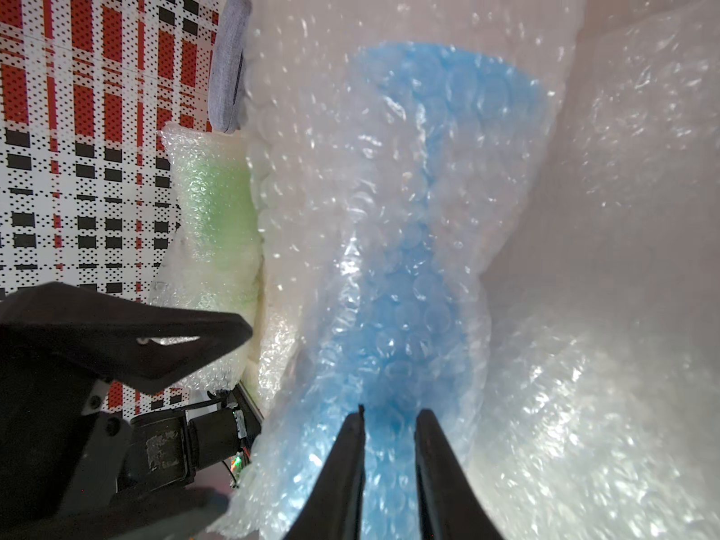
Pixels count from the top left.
From the viewpoint of this photo, pixel (226, 223) is 14.5 inches away.
From the viewpoint of this photo, pixel (626, 18) is 4.4 inches away.
The distance of pixel (538, 516) from pixel (626, 18) is about 8.5 inches.
As for pixel (538, 516) and pixel (648, 319), the farther away is pixel (538, 516).
